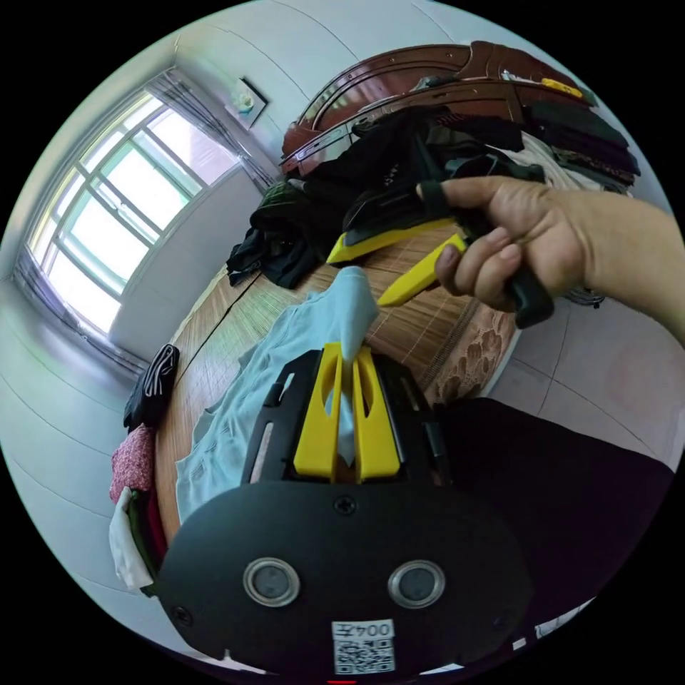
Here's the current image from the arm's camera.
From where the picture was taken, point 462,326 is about 31 centimetres away.
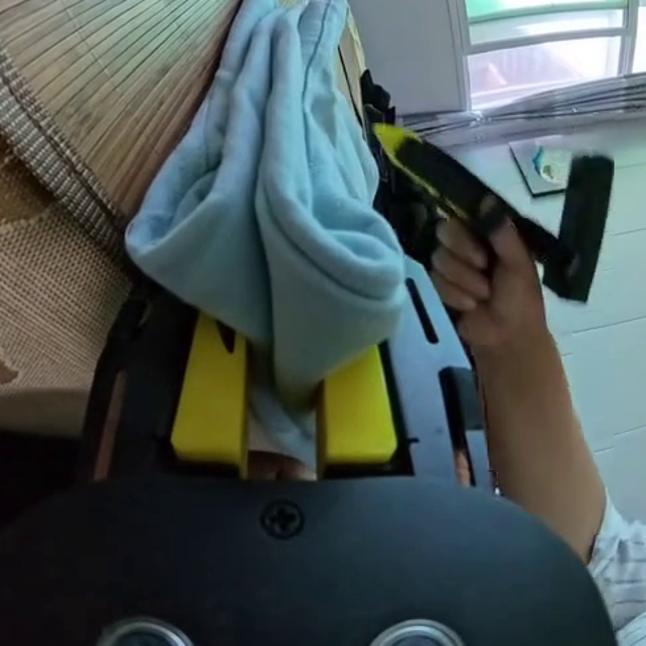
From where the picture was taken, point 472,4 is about 278 centimetres away.
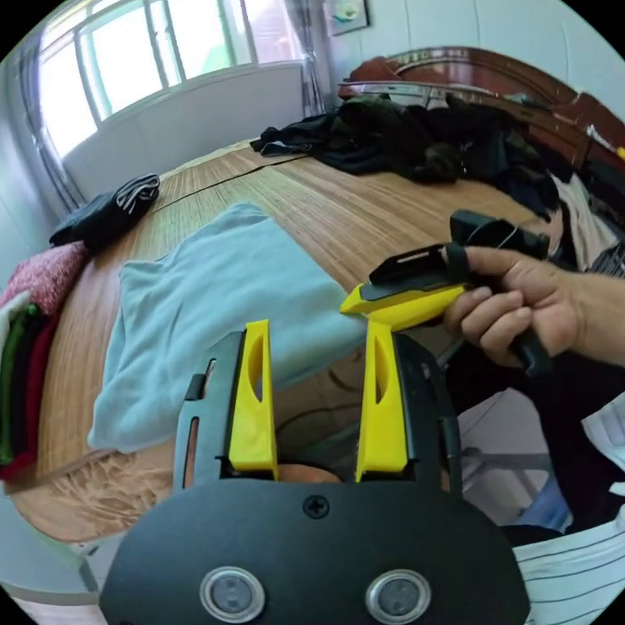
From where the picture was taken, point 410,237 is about 49 centimetres away.
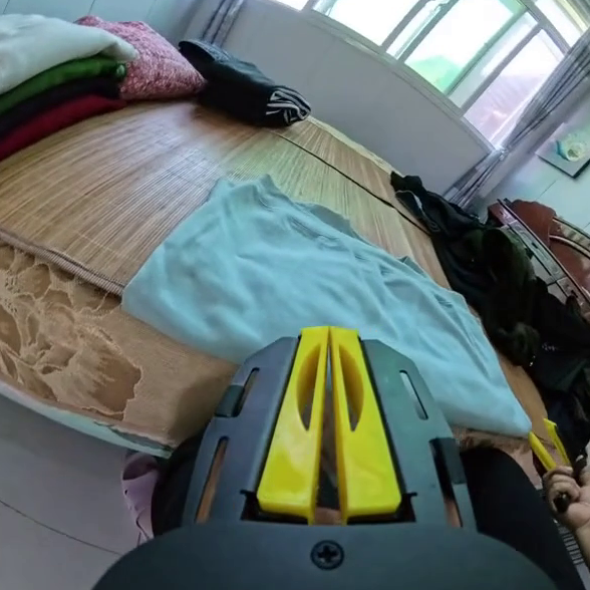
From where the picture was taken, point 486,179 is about 346 centimetres away.
